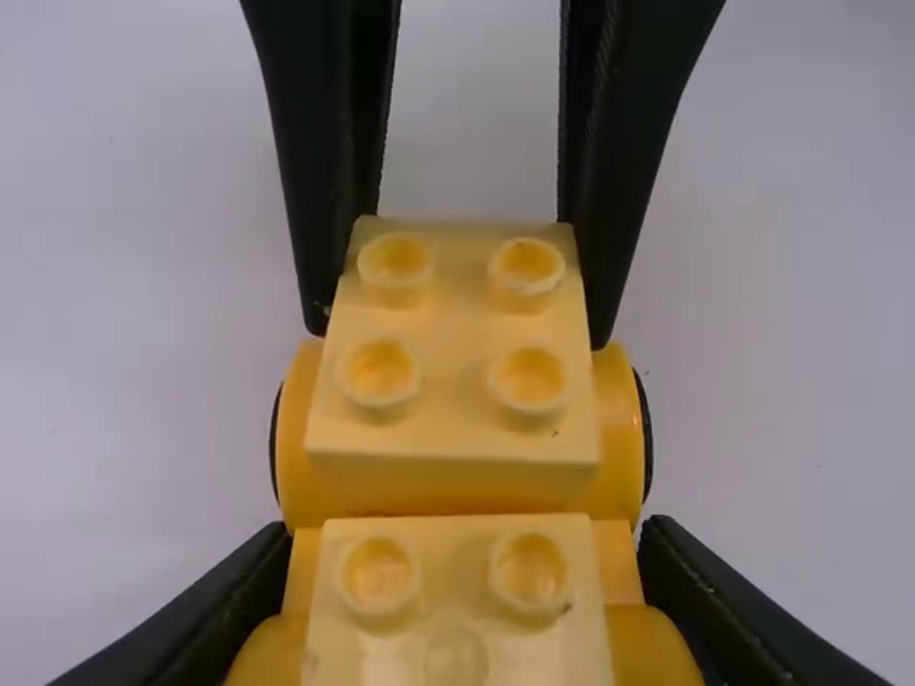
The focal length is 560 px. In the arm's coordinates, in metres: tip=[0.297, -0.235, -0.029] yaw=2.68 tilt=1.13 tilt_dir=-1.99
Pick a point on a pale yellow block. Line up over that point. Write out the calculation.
Pale yellow block: at (455, 602)
Where the gripper would land: (472, 550)
Offset right in the image ≈ 0.000 m
Offset up in the image ≈ -0.017 m
Image right, in the arm's axes = (cos(yaw), sin(yaw)) = (cos(2.68), sin(2.68)) = (-0.895, 0.445)
Image up, in the arm's axes = (-sin(yaw), cos(yaw)) = (-0.445, -0.895)
Move = offset right × image right + offset up × image up = 0.000 × (-0.895, 0.445) + (-0.017) × (-0.445, -0.895) = (0.008, 0.015) m
New position = tip + move = (0.297, -0.235) + (0.008, 0.015) = (0.305, -0.220) m
Distance to move = √(0.008² + 0.015²) = 0.017 m
Lined up to begin with (within 0.02 m)? 0.017 < 0.02, so yes
